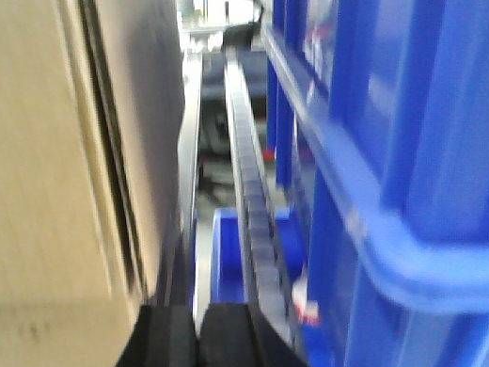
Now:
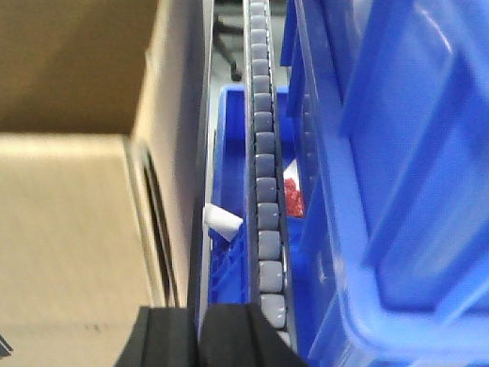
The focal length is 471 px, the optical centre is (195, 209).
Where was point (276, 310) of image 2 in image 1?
out of view
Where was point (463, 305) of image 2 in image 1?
out of view
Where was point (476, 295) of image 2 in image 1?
out of view
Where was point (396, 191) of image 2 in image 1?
[406, 76]
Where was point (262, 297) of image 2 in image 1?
hidden
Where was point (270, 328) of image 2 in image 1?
on the gripper
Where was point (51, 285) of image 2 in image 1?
out of view
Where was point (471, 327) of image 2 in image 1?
out of view
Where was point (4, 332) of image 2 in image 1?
out of view
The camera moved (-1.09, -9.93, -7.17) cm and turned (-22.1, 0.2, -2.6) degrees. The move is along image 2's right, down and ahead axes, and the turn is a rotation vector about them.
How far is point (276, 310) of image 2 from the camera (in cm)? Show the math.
In image 1: out of view, so can't triangulate
Estimated depth ≈ 41.2 cm
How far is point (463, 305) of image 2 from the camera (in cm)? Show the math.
In image 1: out of view, so can't triangulate
Estimated depth ≈ 21.4 cm
